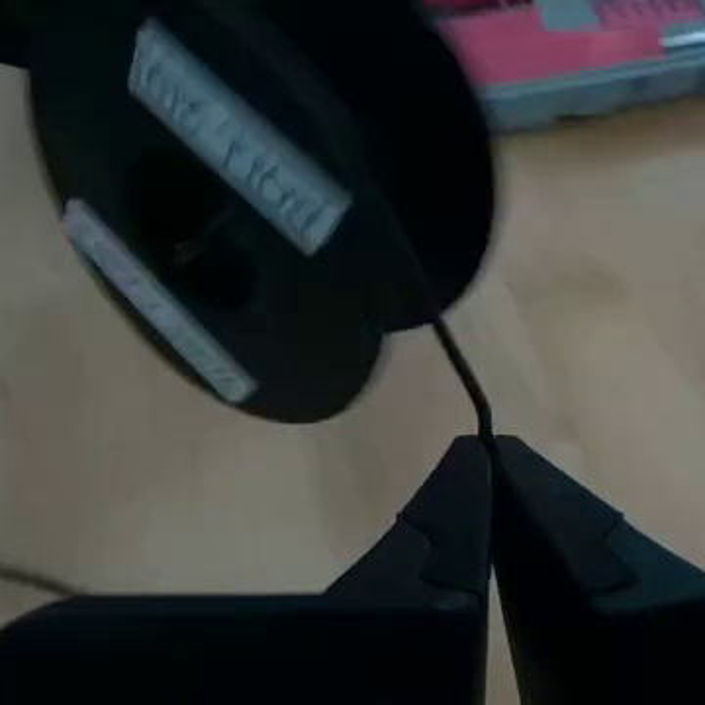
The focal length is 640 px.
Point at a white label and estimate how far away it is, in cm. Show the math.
Location: (91, 234)
Edge pixels: (65, 208), (246, 399)
Apparent size = √((246 − 65)² + (399 − 208)²) = 263 px
True size ≈ 4.2 cm
Distance = focal length × true size / apparent size = 640 × 4.2 / 263 = 10.2 cm
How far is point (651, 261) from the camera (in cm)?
24.1
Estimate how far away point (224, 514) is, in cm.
19.5
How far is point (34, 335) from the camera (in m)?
0.214
